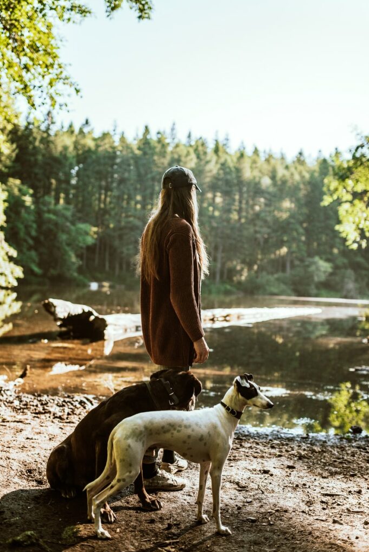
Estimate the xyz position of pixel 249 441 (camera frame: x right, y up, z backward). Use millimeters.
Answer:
(843, -2148, -6321)

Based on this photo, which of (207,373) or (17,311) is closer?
(207,373)

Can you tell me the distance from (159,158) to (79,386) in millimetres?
59334

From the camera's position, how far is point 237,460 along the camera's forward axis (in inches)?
214

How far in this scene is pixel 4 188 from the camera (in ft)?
118

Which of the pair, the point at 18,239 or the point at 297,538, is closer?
the point at 297,538

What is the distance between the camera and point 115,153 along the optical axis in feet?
216

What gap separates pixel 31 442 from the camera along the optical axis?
540 cm

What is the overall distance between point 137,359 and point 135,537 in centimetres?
860

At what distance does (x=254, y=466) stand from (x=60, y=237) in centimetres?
4654

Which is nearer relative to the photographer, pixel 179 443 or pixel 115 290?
pixel 179 443

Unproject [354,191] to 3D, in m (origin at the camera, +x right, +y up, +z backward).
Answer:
(7.41, 3.69, -21.25)

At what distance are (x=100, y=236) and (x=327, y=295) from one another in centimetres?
3082

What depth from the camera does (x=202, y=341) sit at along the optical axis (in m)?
3.97

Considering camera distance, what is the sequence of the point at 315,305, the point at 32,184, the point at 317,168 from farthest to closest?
the point at 317,168 > the point at 32,184 > the point at 315,305

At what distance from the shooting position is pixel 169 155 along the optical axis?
65.1 meters

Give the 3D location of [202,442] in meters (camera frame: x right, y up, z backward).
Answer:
(0.13, -1.20, -3.50)

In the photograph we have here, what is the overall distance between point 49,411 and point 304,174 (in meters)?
71.7

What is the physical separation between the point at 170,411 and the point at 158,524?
92 centimetres

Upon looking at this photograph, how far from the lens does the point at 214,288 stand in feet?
194

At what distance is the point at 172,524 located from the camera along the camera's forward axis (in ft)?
12.0

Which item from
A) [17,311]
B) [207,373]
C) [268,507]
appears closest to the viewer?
[268,507]

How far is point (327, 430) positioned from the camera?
7.26 metres
